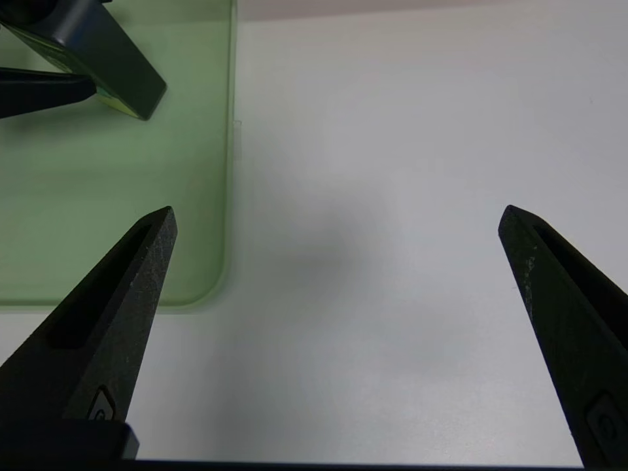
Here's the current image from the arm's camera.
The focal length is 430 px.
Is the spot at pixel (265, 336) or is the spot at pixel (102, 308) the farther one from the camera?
the spot at pixel (265, 336)

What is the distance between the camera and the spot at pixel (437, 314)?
28.1 cm

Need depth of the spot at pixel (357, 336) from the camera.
28.2 cm

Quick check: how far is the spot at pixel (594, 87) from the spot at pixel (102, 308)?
34.3 cm

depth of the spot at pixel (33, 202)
31.7 cm

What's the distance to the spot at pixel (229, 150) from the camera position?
31.1 cm

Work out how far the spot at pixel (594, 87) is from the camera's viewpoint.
30.1 cm

